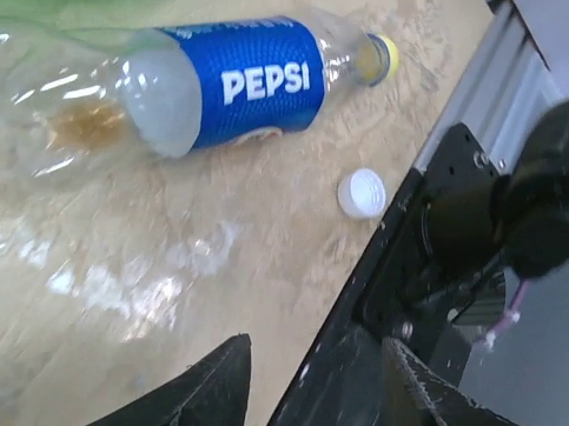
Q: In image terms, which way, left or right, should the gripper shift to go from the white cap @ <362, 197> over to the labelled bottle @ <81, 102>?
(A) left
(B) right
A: (A)
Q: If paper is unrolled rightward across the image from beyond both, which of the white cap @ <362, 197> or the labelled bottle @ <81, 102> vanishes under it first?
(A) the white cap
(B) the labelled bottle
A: (B)
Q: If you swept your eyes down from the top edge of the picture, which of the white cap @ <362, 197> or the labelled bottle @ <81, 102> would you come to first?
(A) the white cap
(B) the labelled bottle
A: (B)
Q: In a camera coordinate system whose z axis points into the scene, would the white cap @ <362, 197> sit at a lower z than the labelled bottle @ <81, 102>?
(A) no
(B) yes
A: (A)
